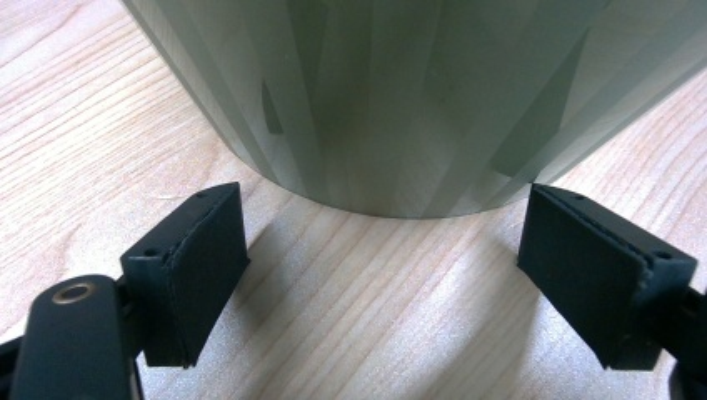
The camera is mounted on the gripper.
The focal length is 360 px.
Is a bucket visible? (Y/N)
Y
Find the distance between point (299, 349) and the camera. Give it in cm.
9.1 cm
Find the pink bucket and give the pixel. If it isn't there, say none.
none
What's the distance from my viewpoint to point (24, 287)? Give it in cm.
9.9 cm
